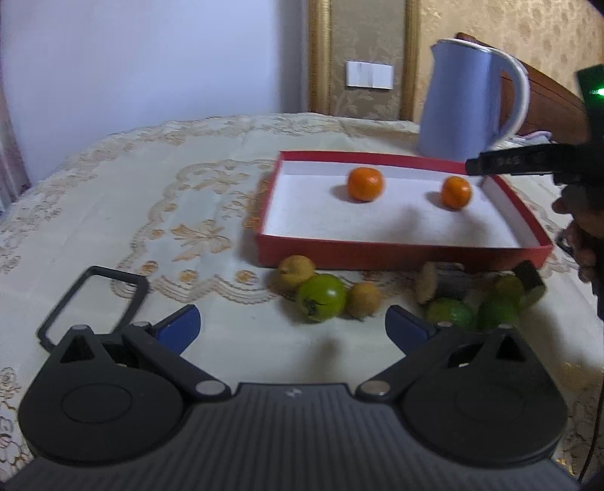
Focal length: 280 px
Q: If the arm must grab whichever item is horizontally nearer the right edge of the image, which does it take, the blue kettle at 460,118 or the green tomato at 321,295?
A: the blue kettle
Q: After a horizontal mirror of the image, is the blue kettle at 460,118 found to the right or left of the green tomato at 321,295?
A: left
Q: Compared with the blue kettle at 460,118, does the green tomato at 321,295 need the focus ring turned more toward minimum focus?
A: yes
Q: If depth is the z coordinate along the optical axis, pointing away from the lens, is the depth of the green tomato at 321,295 lower than that of the blue kettle at 460,118?
A: yes
